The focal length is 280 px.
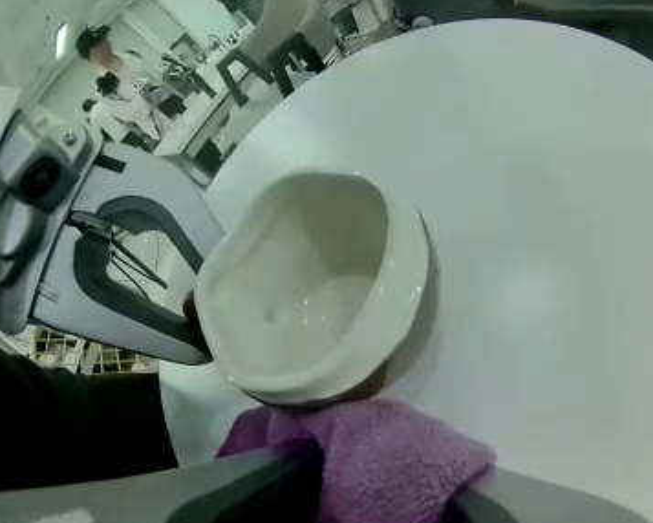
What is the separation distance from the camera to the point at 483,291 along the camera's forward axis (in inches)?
4.97

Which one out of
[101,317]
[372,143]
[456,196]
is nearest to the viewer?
[101,317]

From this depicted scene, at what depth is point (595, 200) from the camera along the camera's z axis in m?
0.111

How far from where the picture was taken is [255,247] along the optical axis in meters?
0.130

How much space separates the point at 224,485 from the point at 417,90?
28.2 cm

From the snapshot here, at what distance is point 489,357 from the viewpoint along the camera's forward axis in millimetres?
111

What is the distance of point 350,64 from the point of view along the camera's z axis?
301mm

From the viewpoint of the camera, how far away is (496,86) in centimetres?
17.6

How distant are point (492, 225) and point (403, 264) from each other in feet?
0.282

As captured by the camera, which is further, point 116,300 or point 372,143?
point 372,143

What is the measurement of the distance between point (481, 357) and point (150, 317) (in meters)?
0.169

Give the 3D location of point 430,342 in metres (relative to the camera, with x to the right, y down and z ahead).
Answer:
(0.053, 0.040, 0.129)

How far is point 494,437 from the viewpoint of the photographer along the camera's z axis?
0.094m

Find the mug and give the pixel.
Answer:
(310, 288)

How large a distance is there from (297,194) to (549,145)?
0.154 metres

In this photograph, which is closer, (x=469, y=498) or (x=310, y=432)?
(x=469, y=498)

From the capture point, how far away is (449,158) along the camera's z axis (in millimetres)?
171

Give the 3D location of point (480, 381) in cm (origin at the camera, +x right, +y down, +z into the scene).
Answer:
(7.1, 5.4, 10.9)
